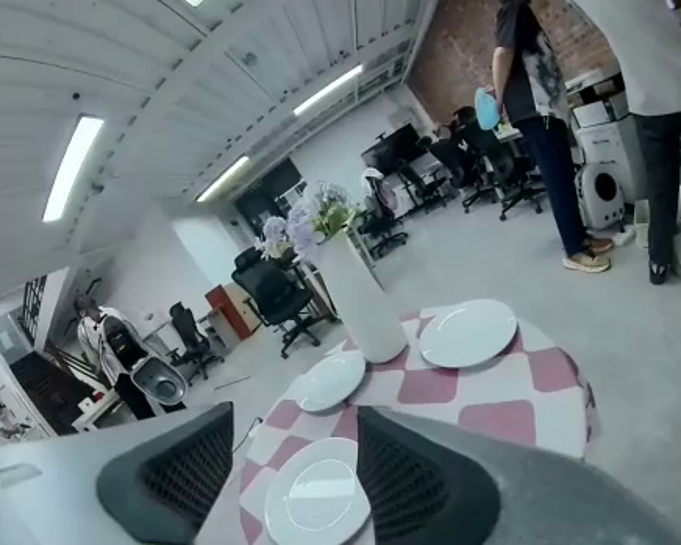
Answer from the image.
> Quick one: depth of pixel x=320, y=458? Reply in plain English.
From the lens, pixel x=320, y=458 is about 0.26 meters away.
> How far away from the viewer does pixel x=138, y=205 sit? Reply in plain English.
The camera sees pixel x=138, y=205 at a depth of 2.90 meters.
> Calculate the distance from pixel x=113, y=208 to pixel x=320, y=458. Reply in plain English.
The estimated distance from pixel x=320, y=458 to pixel x=113, y=208 is 4.03 meters.
> does pixel x=430, y=99 sit closer to the lens than pixel x=113, y=208 does
no
> How far from the camera would you say pixel x=320, y=333 is? Reply in plain English.
The distance between the camera and pixel x=320, y=333 comes out to 2.29 meters.
> How far into the scene is pixel x=442, y=280, counting from the camera? Reply in plain English.
The estimated depth of pixel x=442, y=280 from the camera is 1.98 meters.
> Where along the depth axis is pixel x=495, y=256, counting from the camera? Reply in plain English.
The picture puts pixel x=495, y=256 at a depth of 1.82 meters.
